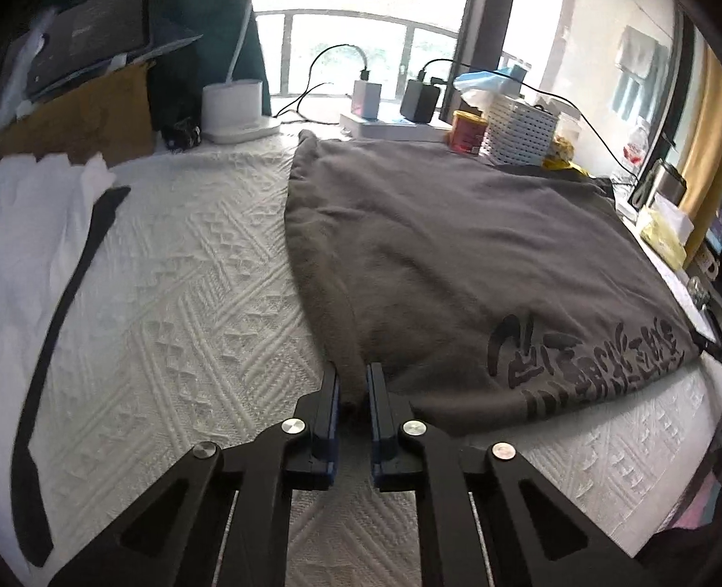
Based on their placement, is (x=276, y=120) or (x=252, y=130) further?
(x=276, y=120)

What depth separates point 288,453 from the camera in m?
0.067

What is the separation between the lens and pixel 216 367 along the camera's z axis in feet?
0.395

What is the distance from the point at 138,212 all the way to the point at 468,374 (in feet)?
0.896

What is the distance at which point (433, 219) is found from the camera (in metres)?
0.212

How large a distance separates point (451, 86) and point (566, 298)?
47.1 centimetres

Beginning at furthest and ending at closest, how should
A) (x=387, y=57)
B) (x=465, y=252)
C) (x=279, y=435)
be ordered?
1. (x=387, y=57)
2. (x=465, y=252)
3. (x=279, y=435)

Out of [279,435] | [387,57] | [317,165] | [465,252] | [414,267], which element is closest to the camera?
[279,435]

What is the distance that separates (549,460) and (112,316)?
25.4 centimetres

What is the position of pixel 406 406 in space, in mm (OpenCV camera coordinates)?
(15, 37, 89)

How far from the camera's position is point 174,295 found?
0.142m

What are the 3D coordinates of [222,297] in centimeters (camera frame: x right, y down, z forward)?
(-7.7, 0.2, 14.7)

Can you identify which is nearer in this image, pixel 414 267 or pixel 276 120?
pixel 414 267

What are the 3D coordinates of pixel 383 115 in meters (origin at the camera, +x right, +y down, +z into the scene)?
(0.036, -0.267, 0.373)

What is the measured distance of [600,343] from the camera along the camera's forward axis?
0.156 metres

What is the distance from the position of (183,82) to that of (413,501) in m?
0.496

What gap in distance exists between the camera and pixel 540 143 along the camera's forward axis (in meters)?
0.337

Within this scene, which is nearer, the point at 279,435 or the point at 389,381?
the point at 279,435

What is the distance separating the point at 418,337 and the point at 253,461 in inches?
3.80

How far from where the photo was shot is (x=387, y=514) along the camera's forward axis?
9.0 cm

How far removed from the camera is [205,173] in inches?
9.39

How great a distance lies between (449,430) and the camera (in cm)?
11.0

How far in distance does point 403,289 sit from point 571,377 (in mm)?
119
